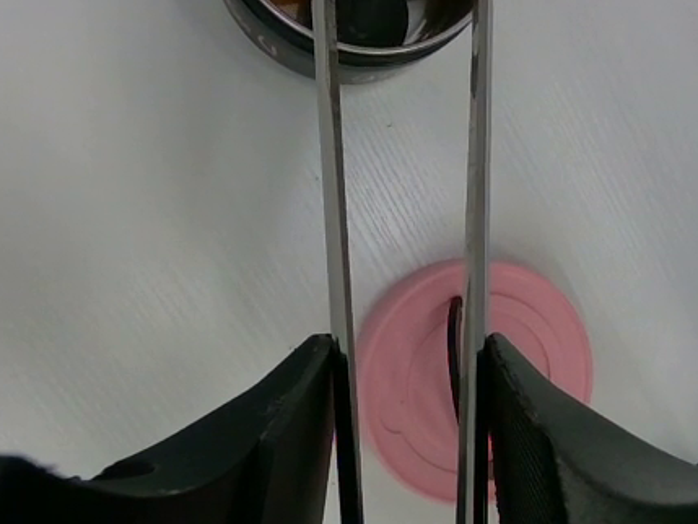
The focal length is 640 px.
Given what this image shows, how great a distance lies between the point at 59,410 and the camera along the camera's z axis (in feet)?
0.938

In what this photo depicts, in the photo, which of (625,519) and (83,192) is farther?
(83,192)

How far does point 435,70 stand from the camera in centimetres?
30.7

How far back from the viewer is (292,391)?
10.9cm

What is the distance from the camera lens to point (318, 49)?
244 mm

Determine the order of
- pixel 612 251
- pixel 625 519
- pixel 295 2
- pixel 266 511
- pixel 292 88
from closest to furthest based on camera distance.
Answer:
pixel 625 519
pixel 266 511
pixel 295 2
pixel 292 88
pixel 612 251

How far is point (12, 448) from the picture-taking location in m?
0.283

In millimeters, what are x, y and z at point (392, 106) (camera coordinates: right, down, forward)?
(21, -74, 305)

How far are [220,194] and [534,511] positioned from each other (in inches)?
9.13

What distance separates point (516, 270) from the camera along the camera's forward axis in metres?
0.303

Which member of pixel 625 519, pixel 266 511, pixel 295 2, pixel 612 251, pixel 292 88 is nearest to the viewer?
pixel 625 519

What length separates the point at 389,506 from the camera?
0.317m

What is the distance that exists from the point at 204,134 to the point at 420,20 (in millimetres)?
113

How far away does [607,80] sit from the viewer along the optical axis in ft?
1.065

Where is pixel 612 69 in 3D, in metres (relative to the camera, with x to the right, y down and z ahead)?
(0.139, -0.102, 0.324)

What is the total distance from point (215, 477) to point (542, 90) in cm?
29.5

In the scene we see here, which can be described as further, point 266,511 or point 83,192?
point 83,192

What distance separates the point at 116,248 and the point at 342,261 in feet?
0.328

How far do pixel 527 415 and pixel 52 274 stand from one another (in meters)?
0.243

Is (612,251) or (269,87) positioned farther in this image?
(612,251)

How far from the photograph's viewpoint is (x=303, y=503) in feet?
0.354

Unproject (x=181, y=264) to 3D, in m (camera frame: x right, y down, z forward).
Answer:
(-0.074, 0.001, 0.291)

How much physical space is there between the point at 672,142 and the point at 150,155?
0.881 feet
